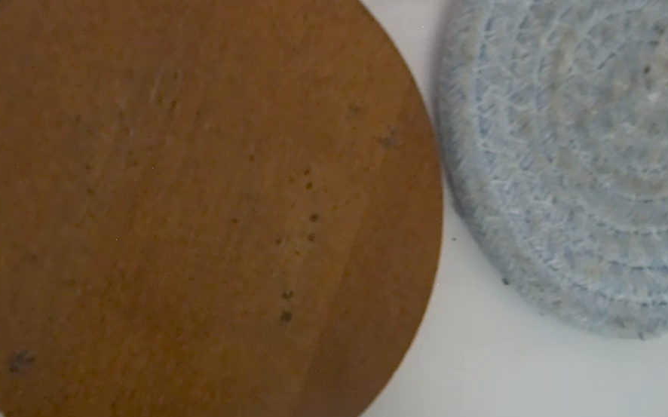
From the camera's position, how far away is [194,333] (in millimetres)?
96

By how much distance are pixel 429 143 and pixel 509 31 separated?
3.6cm

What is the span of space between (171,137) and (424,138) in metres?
0.054

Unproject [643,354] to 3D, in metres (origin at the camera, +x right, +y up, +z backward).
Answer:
(0.078, -0.036, -0.150)

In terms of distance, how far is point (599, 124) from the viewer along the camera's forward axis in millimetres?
142

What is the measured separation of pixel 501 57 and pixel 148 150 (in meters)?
0.085

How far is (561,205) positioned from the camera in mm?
137

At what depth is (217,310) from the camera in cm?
9.8

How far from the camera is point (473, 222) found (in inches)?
5.06

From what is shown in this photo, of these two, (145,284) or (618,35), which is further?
(618,35)

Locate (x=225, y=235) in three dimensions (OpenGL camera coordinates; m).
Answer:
(-0.022, -0.005, -0.099)

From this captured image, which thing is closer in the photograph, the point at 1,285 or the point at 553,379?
the point at 1,285

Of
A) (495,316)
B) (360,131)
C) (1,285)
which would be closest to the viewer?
(1,285)

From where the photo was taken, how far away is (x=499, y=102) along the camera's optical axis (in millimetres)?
132

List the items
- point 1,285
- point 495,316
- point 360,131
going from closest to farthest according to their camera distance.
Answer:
point 1,285, point 360,131, point 495,316

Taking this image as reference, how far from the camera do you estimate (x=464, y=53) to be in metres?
0.128

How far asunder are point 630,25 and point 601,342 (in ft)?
0.243

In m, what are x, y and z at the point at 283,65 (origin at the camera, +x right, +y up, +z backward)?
(-0.011, 0.027, -0.106)

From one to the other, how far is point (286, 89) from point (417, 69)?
0.128 ft

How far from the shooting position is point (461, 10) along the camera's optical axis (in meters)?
0.131

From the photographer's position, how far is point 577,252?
0.137 m

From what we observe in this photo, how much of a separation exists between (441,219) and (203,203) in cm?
5.2

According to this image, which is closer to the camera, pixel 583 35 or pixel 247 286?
pixel 247 286
